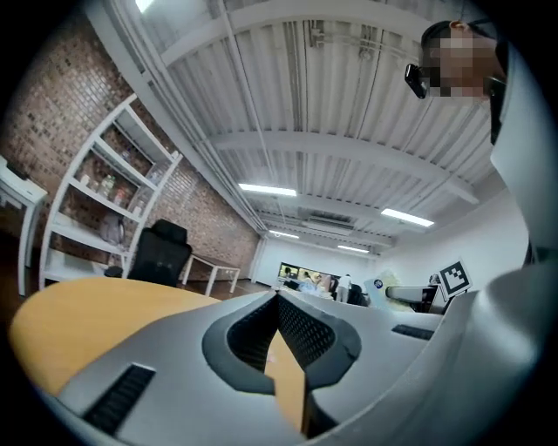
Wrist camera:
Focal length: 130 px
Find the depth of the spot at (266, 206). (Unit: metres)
4.434 metres

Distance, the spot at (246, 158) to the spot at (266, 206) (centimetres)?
202.8 centimetres

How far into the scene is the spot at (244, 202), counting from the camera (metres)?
3.755 metres

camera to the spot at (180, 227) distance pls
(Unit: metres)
1.065 metres

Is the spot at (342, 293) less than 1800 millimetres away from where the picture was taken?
no

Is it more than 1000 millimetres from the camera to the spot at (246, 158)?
yes

